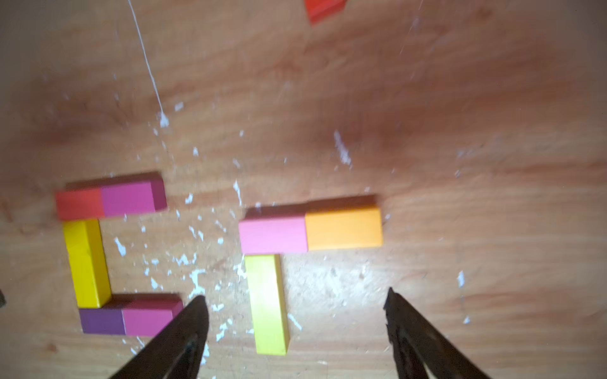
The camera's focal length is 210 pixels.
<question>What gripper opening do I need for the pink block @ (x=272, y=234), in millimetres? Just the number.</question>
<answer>30</answer>
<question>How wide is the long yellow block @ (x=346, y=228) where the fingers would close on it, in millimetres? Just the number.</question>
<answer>30</answer>
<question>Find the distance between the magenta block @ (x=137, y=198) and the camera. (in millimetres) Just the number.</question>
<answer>207</answer>
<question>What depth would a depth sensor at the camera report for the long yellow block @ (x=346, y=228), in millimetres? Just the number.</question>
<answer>174</answer>
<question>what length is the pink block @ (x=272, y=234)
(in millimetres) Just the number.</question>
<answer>59</answer>
